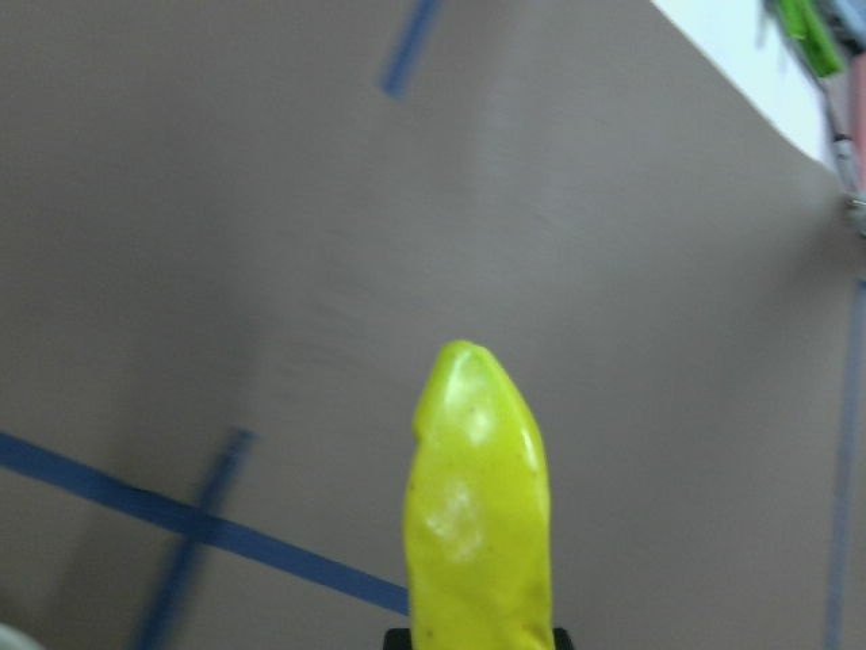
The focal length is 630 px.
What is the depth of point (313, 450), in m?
0.253
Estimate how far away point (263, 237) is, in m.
0.256
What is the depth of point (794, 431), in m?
0.425
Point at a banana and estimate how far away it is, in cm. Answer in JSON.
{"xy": [476, 515], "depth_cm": 12.4}
